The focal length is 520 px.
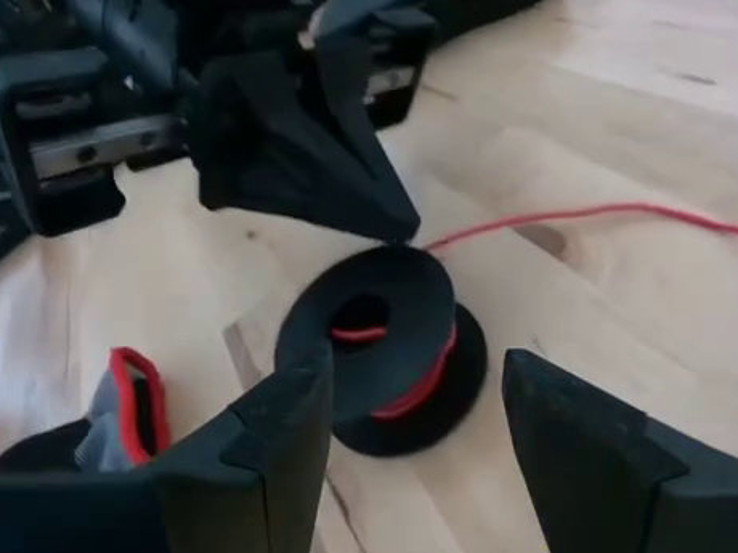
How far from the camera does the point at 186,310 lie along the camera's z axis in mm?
288

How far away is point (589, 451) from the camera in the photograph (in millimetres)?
72

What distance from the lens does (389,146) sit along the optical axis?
293mm

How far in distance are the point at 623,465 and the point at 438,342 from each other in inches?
3.54

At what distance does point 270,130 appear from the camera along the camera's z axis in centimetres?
16.9

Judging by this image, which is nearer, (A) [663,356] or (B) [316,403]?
(B) [316,403]

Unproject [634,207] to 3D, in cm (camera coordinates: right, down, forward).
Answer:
(9.7, -2.5, 18.8)

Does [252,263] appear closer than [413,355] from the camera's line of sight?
No

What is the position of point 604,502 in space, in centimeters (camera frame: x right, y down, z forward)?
(3.1, 3.0, 6.9)

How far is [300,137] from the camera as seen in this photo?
17.0 cm

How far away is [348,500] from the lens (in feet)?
0.559

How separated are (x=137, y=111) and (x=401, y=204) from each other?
0.094m

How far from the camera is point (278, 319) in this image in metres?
0.246

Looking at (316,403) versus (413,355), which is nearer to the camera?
(316,403)

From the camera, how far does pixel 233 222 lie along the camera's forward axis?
1.065ft

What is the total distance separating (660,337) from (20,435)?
0.324 m

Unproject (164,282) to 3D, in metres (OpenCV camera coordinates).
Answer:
(-0.126, 0.004, 0.319)

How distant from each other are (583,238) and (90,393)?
261 mm

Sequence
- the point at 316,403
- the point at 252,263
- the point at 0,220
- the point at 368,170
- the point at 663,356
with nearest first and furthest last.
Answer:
1. the point at 316,403
2. the point at 663,356
3. the point at 368,170
4. the point at 252,263
5. the point at 0,220

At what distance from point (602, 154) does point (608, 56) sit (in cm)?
7.0

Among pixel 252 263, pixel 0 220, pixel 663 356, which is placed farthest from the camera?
pixel 0 220

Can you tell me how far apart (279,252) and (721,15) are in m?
0.236

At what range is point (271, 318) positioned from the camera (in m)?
0.248
